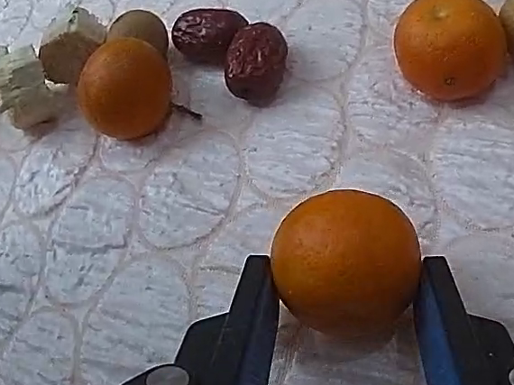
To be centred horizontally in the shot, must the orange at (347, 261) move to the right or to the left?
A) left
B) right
A) left
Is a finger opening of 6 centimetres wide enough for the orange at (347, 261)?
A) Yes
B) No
A) Yes
